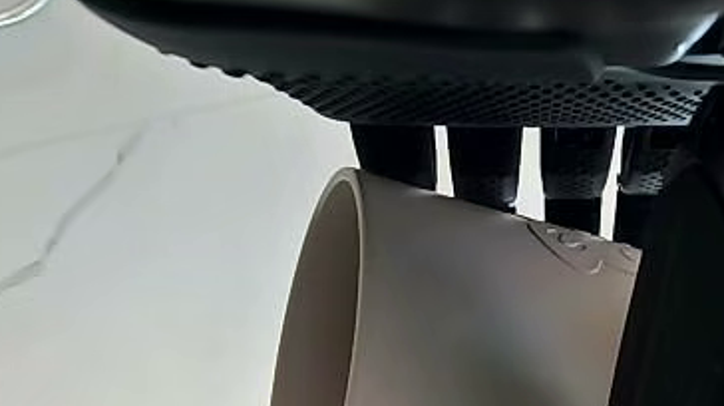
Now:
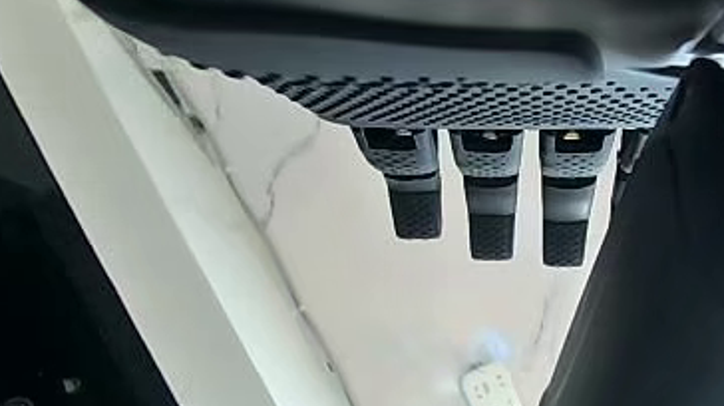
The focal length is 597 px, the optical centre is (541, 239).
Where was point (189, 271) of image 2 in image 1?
out of view
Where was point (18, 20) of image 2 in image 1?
out of view
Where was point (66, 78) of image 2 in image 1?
out of view
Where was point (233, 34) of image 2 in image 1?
on the gripper
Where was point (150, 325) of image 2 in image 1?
out of view
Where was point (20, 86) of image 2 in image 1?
out of view
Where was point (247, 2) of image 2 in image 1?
on the gripper
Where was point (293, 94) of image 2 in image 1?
on the gripper
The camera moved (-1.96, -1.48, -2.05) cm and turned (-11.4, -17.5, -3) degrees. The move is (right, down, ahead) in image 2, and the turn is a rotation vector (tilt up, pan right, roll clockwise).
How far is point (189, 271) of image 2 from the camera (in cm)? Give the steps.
Match in image 1: out of view, so can't triangulate
Estimated depth ≈ 31.6 cm
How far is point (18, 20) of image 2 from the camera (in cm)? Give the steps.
Match in image 1: out of view, so can't triangulate
Estimated depth ≈ 30.2 cm
